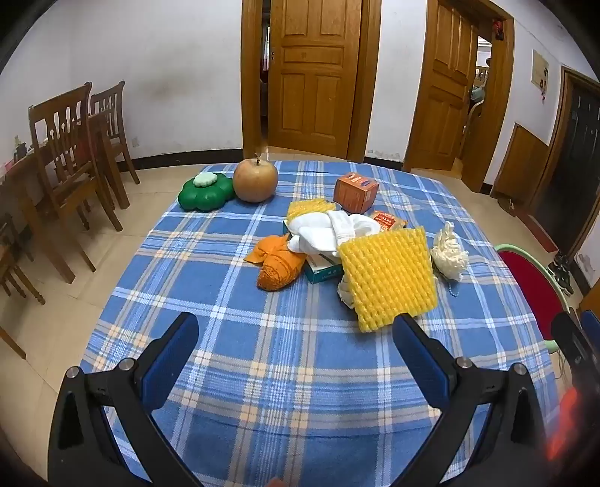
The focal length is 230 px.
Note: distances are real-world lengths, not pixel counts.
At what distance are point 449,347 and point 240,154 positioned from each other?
1920mm

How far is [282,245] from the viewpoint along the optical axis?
0.784 feet

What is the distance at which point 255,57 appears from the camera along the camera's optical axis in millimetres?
1254

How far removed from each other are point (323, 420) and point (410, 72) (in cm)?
195.4

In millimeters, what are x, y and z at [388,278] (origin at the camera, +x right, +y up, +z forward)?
(72, -24, 173)

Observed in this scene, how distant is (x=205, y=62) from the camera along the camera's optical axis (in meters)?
1.21

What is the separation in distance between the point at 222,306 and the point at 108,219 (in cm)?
167.2

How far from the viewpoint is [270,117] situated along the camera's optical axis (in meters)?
1.94

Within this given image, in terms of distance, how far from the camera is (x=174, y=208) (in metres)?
0.33

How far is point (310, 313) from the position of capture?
206 millimetres

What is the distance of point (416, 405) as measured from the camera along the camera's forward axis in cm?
13.6

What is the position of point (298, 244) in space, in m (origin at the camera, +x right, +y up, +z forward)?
(0.001, 0.003, 0.215)

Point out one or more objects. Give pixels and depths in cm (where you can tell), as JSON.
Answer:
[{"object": "orange mesh wrap", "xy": [280, 268]}, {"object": "orange box", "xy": [356, 191], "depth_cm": 30.5}, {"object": "snack wrapper", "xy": [388, 220], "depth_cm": 28.8}, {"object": "yellow foam net", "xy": [390, 277]}, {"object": "green clover-shaped container", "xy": [204, 191], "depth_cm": 31.7}, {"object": "blue plaid cloth", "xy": [263, 375], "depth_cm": 16.0}]

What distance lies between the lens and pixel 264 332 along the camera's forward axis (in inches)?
7.44

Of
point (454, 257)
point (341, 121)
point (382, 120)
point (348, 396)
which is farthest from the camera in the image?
point (341, 121)

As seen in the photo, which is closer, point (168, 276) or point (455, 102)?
point (168, 276)

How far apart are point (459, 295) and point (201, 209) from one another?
36.9 cm

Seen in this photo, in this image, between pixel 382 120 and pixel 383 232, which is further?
pixel 382 120
